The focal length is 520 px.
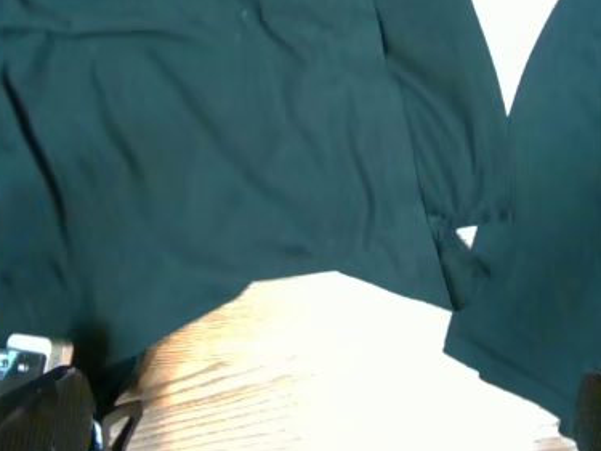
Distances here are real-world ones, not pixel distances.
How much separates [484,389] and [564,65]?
227 millimetres

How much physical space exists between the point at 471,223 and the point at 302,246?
0.12 meters

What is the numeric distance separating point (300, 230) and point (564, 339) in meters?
0.20

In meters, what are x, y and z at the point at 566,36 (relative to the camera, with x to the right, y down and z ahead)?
(0.168, -0.119, 0.312)

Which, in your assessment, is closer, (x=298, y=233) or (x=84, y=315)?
(x=298, y=233)

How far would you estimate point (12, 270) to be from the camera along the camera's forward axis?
1.619ft

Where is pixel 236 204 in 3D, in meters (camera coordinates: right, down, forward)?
(-0.049, -0.016, 0.408)

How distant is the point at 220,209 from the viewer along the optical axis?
0.41 m

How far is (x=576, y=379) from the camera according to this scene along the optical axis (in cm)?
33.7

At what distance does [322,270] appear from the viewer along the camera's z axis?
393 mm

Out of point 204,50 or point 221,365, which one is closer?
point 204,50

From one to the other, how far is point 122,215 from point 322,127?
191mm

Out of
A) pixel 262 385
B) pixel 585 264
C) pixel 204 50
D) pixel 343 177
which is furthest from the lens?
pixel 262 385

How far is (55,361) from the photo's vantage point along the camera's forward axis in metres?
0.40

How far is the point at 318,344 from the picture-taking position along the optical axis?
0.41 metres

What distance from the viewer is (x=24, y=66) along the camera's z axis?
456 millimetres

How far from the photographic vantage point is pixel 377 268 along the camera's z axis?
37.3cm

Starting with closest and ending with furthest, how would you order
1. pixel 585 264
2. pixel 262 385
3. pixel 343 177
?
pixel 585 264 → pixel 343 177 → pixel 262 385

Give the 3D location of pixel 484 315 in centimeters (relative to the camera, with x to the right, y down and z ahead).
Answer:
(12.8, 6.2, 35.5)

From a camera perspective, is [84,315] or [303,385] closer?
[303,385]

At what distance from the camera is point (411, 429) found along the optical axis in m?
0.39

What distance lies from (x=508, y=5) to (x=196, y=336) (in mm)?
348

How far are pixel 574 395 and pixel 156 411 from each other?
0.34 m
